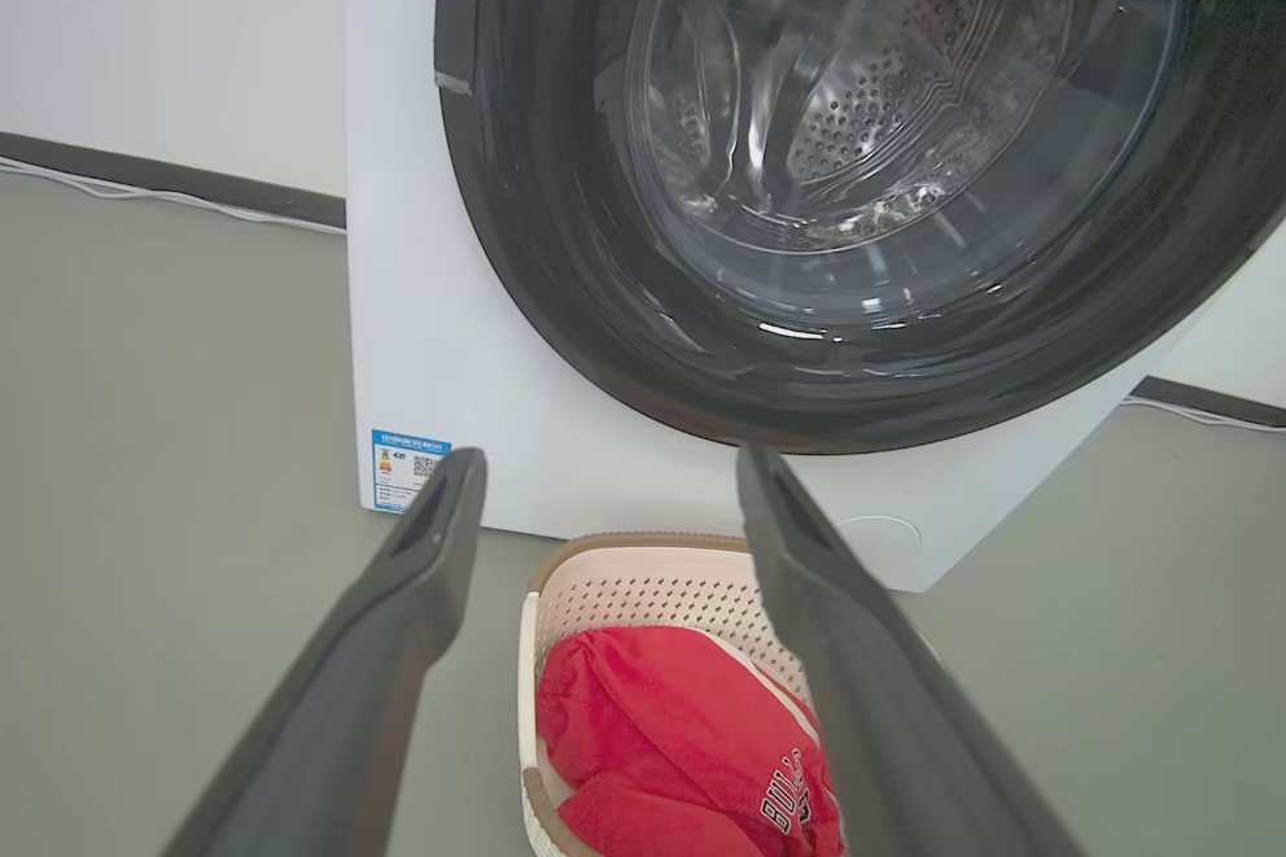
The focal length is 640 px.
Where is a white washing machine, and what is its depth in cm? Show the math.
Pixel: (814, 187)
Edge pixels: (350, 257), (1247, 257)
Size in pixels = 1247 - 350 = 897 px
Actual size: about 56.3 cm
Depth = focal length * actual size / size in pixels = 640 * 56.3 / 897 = 40.2 cm
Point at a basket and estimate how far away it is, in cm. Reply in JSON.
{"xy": [625, 580], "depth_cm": 51.4}
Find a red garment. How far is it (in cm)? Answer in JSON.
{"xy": [682, 748], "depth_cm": 45.5}
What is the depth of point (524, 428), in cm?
51.6
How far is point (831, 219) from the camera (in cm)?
44.0
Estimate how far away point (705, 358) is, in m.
0.45
